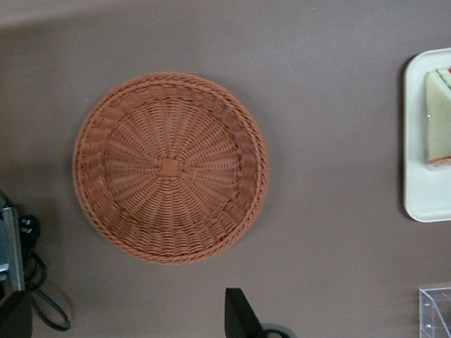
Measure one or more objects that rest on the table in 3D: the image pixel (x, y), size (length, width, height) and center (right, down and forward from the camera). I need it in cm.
1. brown wicker basket: [169, 167], [28.1, 28.1, 5.9], [-8.4, 0.1, 51.9] cm

